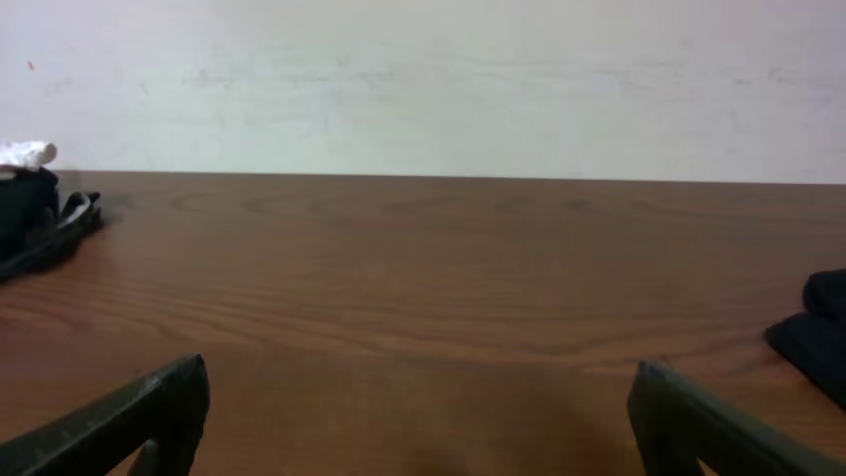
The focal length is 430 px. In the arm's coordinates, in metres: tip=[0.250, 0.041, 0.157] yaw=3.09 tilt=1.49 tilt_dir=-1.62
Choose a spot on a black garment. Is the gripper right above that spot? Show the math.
Black garment: pixel (807, 337)
Spot straight below the gripper: below the image
Offset right in the image ≈ 0.263 m
Offset up in the image ≈ 0.166 m
Image right, in the arm's axes = (cos(yaw), sin(yaw)) = (cos(3.09), sin(3.09)) = (-0.999, 0.052)
Image up, in the arm's axes = (-sin(yaw), cos(yaw)) = (-0.052, -0.999)
Move = offset right · image right + offset up · image up = 0.263 · (-0.999, 0.052) + 0.166 · (-0.052, -0.999) = (-0.271, -0.152) m
Target = tip + move = (0.250, 0.041) + (-0.271, -0.152) = (-0.021, -0.111) m
Length of the move = √((-0.271)² + (-0.152)²) = 0.311 m
Lined up (within 0.02 m)? 0.311 ≥ 0.02, so no
